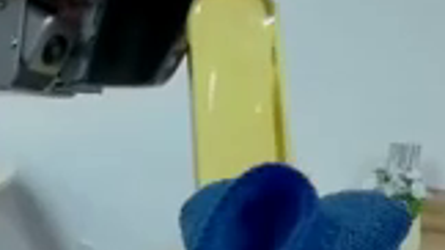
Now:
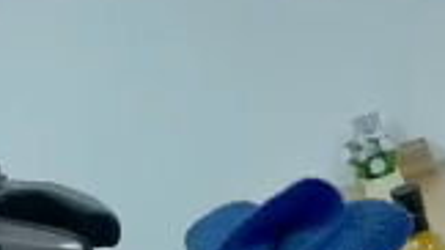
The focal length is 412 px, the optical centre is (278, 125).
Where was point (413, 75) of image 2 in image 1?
out of view
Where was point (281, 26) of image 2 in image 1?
[357, 17]
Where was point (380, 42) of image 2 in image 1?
out of view
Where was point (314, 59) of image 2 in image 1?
[378, 65]
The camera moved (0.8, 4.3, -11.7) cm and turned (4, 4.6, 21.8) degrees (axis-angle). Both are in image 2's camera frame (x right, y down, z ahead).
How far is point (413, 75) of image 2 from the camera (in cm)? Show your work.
Same point in image 1: out of view, so can't triangulate
Estimated depth ~ 118.5 cm
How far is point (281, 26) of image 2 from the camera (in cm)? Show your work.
Same point in image 1: (357, 17)
Lens distortion: small
Corrected for the turn = (357, 17) rotated by (-4, -4.6, -21.8) degrees = (284, 33)
Shift in y = 33 - 26 = 7 px, too small to triangulate
Estimated depth ~ 123.9 cm
